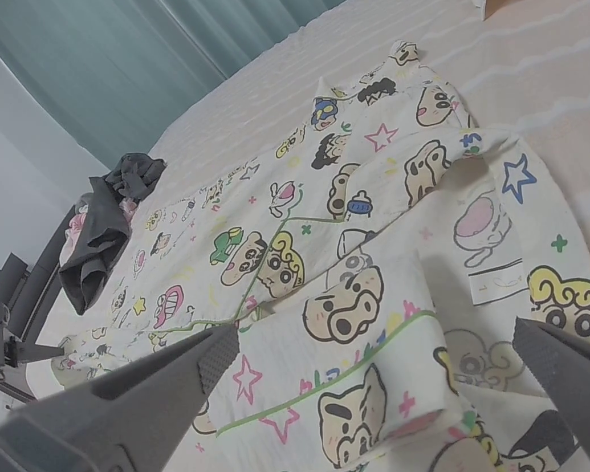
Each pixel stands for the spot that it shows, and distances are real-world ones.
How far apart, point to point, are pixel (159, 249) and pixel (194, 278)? 0.18 m
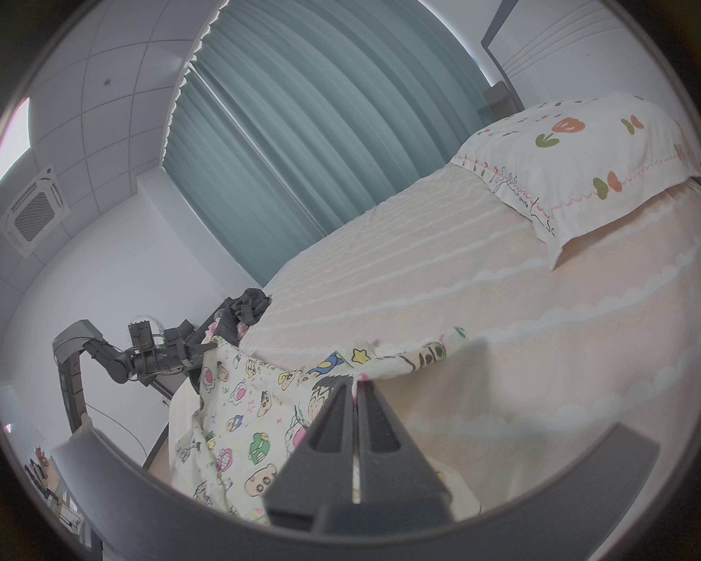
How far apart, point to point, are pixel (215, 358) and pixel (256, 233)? 1.96 m
